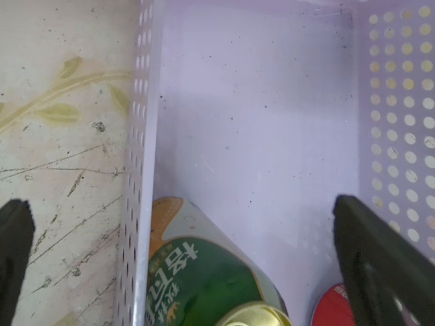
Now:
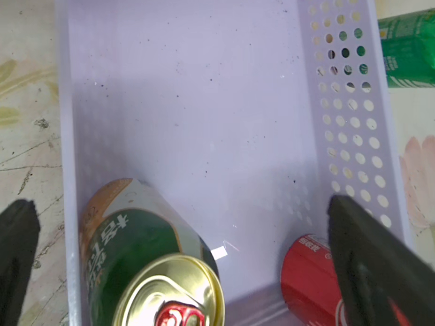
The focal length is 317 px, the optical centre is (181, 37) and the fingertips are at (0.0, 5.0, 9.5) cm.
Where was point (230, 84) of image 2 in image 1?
[284, 114]
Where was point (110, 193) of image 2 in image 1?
[165, 213]
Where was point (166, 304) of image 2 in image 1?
out of view
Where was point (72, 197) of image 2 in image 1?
[148, 214]
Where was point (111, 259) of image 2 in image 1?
[185, 294]
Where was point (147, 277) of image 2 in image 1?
[229, 323]
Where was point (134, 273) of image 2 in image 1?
[217, 318]
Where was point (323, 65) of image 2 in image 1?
[380, 110]
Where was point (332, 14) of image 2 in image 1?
[399, 59]
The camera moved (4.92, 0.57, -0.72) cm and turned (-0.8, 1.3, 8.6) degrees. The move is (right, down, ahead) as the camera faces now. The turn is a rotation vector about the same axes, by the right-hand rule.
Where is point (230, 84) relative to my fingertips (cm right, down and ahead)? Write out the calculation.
Match in image 1: (284, 114)
Lens distortion: small
Corrected for the turn = (284, 114) rotated by (0.8, -1.3, -8.6) degrees = (286, 93)
Shift in x = 286 - 230 = 56 px
Pixels from centre = 286 - 181 = 105 px
Depth = (focal length * move right - pixels from centre * move ahead) / shift = (317 * 4.92 - 105 * (-0.72)) / 56 = (1559.64 - (-75.6)) / 56 = 1635.24 / 56 = 29.2 cm
Right of the camera: about 4.5 cm
Down from the camera: about 4.0 cm
From the fingertips = (right, down, depth) - fingertips = (4.5, 4.0, 29.2) - (0.0, 5.0, 9.5) = (4.5, -1.0, 19.7) cm
Is that point where the fingertips would close? no
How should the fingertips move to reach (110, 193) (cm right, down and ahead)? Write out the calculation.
Match in image 1: (165, 213)
Lens distortion: small
Corrected for the turn = (165, 213) rotated by (0.8, -1.3, -8.6) degrees = (184, 208)
Shift in x = 184 - 110 = 74 px
Pixels from centre = 184 - 181 = 3 px
Depth = (focal length * move right - pixels from centre * move ahead) / shift = (317 * 4.92 - 3 * (-0.72)) / 74 = (1559.64 - (-2.16)) / 74 = 1561.8 / 74 = 21.1 cm
Right of the camera: about -4.7 cm
Down from the camera: about 9.8 cm
From the fingertips = (right, down, depth) - fingertips = (-4.7, 9.8, 21.1) - (0.0, 5.0, 9.5) = (-4.7, 4.8, 11.6) cm
Is that point where the fingertips would close? no
